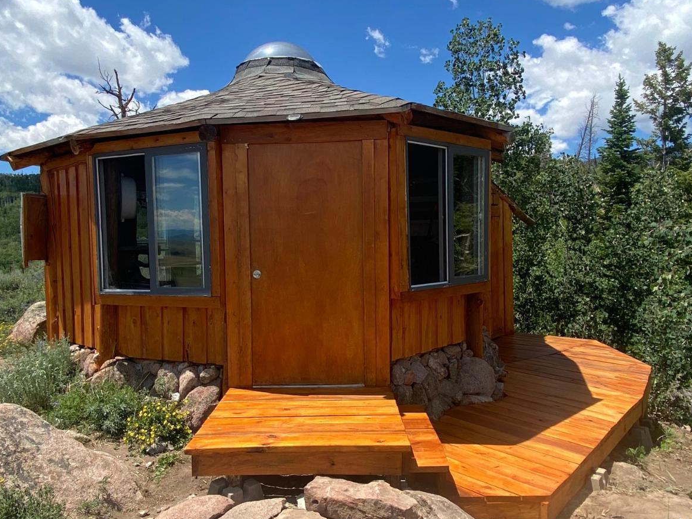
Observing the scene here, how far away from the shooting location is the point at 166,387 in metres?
4.35

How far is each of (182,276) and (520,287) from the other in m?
7.65

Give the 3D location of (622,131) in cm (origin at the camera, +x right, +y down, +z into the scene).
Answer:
(1155, -535, 1951)

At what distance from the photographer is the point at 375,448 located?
290 cm

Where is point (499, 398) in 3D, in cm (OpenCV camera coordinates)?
(155, 140, 469)

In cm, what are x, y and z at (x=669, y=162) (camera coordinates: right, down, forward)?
(1739, -523, 2513)

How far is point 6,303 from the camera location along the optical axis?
31.1 feet

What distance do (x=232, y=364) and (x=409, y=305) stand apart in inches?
65.7

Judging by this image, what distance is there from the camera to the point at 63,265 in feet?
18.2

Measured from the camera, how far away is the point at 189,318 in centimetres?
435

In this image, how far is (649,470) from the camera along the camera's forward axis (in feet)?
14.5

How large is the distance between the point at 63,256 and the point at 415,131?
441 centimetres

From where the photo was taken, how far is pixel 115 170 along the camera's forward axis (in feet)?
14.8

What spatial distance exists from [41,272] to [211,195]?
12.0 m

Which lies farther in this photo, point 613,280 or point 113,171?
point 613,280

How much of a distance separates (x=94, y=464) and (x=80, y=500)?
31cm

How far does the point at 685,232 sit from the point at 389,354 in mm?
5220

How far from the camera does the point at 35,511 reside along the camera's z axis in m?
2.58

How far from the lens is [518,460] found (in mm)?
3391

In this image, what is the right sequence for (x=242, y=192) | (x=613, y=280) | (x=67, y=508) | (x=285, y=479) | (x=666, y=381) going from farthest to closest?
(x=613, y=280)
(x=666, y=381)
(x=242, y=192)
(x=285, y=479)
(x=67, y=508)

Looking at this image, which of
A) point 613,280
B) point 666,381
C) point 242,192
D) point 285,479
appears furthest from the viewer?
point 613,280

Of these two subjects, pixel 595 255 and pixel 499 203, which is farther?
pixel 595 255

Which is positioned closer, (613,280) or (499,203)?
(499,203)
